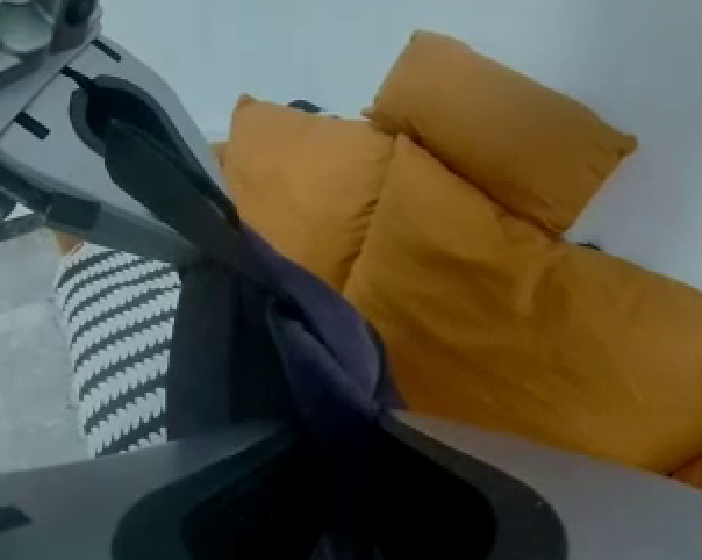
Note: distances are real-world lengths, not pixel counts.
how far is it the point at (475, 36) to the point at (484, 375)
about 484 mm
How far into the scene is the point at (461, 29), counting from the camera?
about 453 mm
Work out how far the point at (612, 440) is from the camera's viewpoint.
about 297 mm
